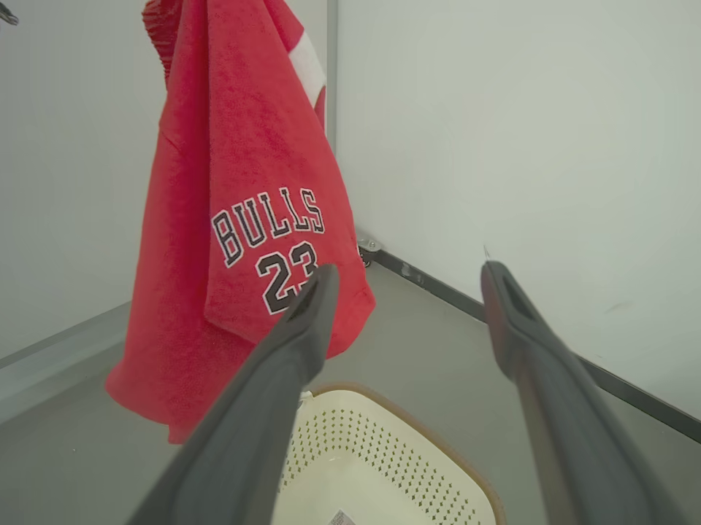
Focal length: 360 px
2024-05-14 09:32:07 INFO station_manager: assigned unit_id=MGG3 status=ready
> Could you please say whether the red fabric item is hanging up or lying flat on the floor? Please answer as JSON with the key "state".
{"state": "hanging up"}
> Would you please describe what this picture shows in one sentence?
Between and beside two dark gripper fingers, a red cloth item with "BULLS 23" on it hangs above a grey floor, near a cream perforated basket and pale walls.
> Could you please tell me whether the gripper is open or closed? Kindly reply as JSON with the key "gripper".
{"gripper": "open"}
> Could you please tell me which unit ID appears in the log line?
The unit ID in the log line is MGG3.
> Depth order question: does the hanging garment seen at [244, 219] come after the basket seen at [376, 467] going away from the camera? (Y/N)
N
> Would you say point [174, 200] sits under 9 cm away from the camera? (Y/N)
N
